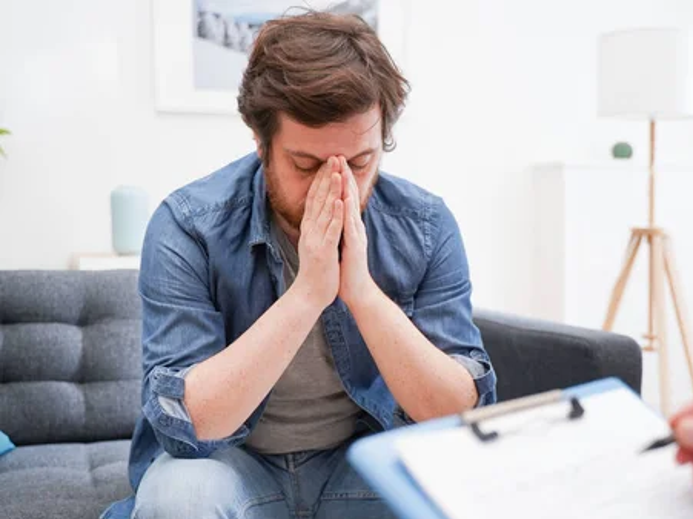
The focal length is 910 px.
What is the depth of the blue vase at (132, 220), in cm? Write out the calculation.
Edge pixels: (129, 186), (129, 255)
True size ≈ 19.7 cm
Size in pixels = 255 - 186 = 69 px
Depth = focal length × true size / size in pixels = 910 × 19.7 / 69 = 259.8 cm
